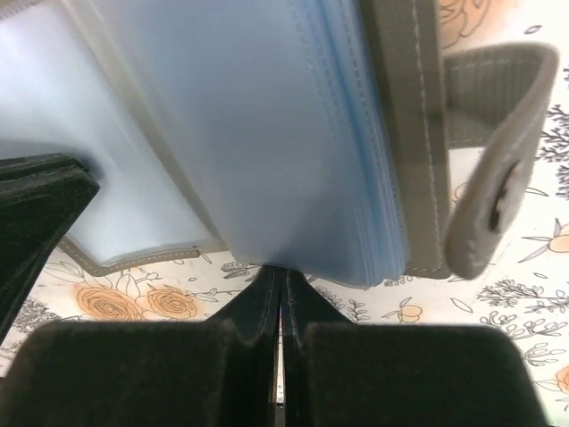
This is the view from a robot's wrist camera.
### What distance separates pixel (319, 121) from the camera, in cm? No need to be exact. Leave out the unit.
8

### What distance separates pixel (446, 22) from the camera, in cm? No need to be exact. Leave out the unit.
9

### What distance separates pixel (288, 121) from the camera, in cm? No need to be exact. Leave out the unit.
8

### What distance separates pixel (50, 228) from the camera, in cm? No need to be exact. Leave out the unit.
12

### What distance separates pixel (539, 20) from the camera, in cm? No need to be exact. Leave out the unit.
8

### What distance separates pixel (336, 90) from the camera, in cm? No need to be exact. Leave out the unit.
8

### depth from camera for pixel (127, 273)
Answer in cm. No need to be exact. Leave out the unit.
17

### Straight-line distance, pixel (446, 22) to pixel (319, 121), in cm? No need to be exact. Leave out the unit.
4

